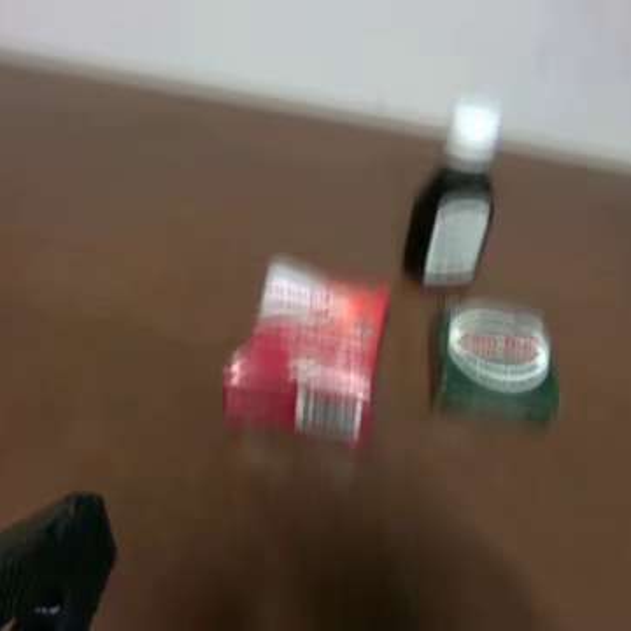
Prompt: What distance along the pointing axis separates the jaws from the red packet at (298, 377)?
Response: About 15.0 centimeters along the axis.

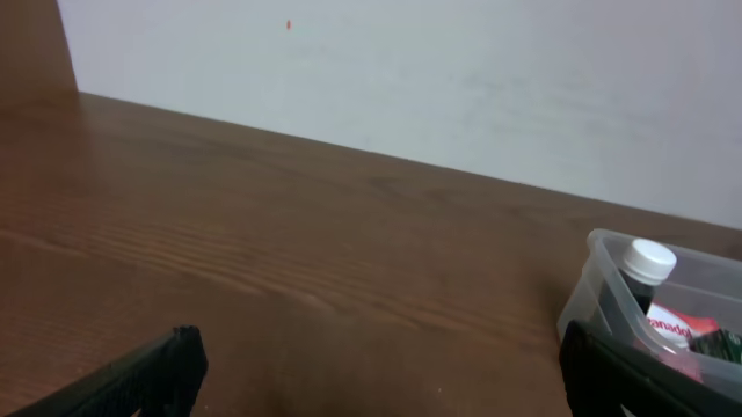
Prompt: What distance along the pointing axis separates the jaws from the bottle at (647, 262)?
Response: About 14.8 centimeters along the axis.

